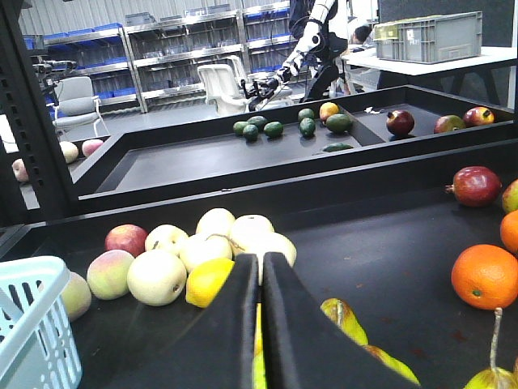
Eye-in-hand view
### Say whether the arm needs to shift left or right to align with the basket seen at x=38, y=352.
left

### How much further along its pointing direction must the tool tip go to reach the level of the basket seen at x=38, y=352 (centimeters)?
22 cm

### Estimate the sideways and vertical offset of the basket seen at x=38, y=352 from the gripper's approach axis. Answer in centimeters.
left: 22 cm, then down: 24 cm

